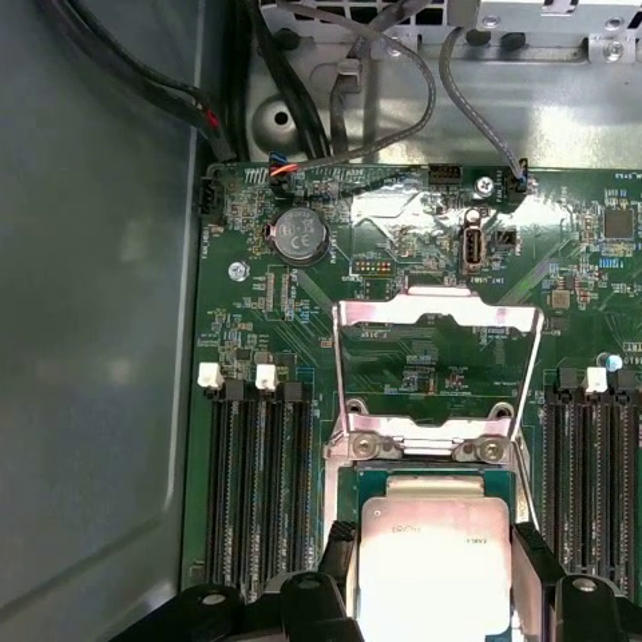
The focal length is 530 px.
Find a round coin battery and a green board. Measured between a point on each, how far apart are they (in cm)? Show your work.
Round coin battery: at (300, 237), depth ≈ 20.0 cm
Green board: at (615, 280), depth ≈ 20.3 cm
Gap in the image plane ≈ 12.2 cm
Depth gap = 20.3 − 20.0 = 0.3 cm
Distance = √(gap in the image plane² + depth gap²) = √(12.2² + 0.3²) = 12.2 cm
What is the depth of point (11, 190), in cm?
11.3
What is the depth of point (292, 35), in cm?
22.5
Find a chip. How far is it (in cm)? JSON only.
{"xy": [432, 562], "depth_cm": 14.8}
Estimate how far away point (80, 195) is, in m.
0.14
